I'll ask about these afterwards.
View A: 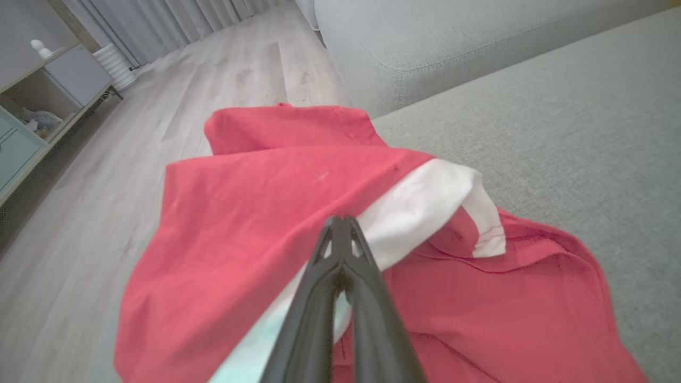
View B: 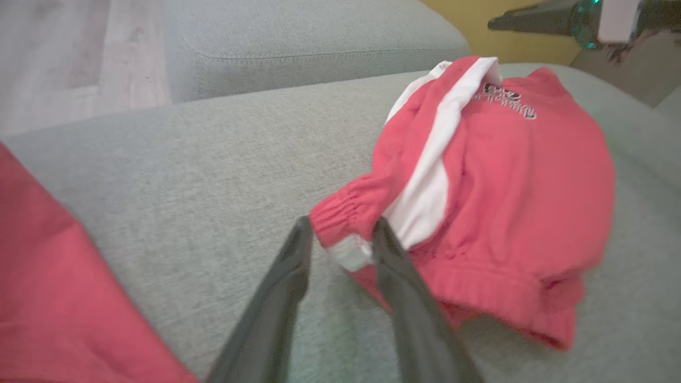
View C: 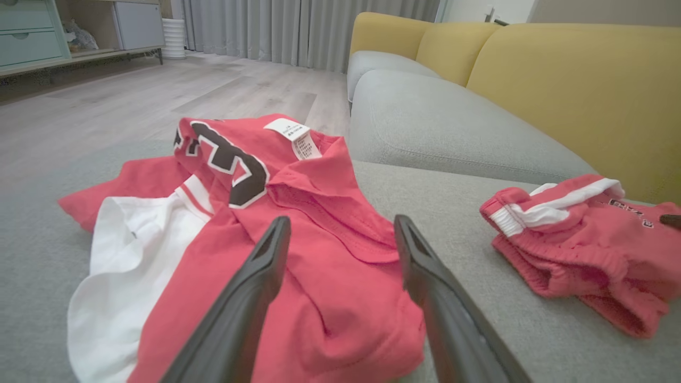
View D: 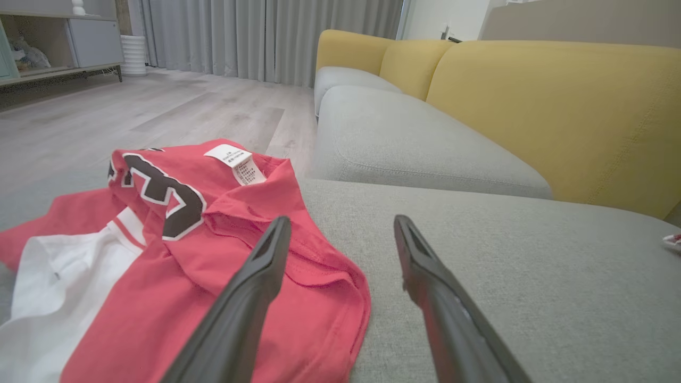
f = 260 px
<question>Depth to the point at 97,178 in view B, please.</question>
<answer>146mm</answer>
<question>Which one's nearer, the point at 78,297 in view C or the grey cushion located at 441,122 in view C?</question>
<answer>the point at 78,297 in view C</answer>
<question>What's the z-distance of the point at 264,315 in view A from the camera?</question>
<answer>99mm</answer>
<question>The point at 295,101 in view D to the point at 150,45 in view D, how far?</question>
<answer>2051mm</answer>
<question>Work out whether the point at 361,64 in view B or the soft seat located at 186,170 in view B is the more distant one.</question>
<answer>the point at 361,64 in view B</answer>
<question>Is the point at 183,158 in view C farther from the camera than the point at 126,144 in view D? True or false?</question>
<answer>false</answer>
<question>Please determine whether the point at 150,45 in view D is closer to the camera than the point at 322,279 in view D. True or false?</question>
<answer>false</answer>
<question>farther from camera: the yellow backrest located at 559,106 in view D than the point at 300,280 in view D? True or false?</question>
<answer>true</answer>
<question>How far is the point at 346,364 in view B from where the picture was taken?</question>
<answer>104mm</answer>
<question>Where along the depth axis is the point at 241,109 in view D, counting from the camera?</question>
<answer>1997mm</answer>
